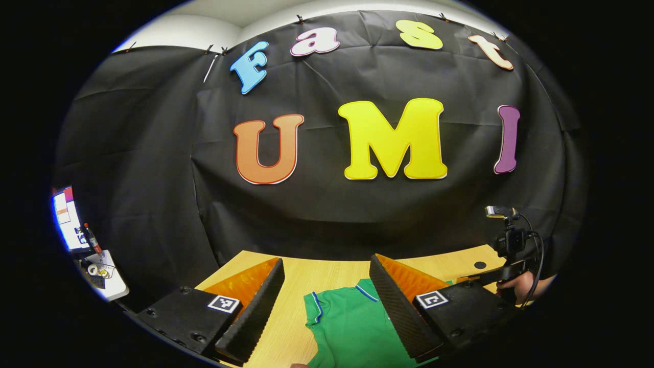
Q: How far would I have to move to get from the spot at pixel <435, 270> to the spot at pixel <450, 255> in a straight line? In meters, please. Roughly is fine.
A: Roughly 0.16 m.
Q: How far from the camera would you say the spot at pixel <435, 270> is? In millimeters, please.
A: Roughly 355 mm.
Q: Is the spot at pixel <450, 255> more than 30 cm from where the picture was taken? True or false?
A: True.
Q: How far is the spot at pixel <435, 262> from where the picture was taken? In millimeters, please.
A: Roughly 396 mm.
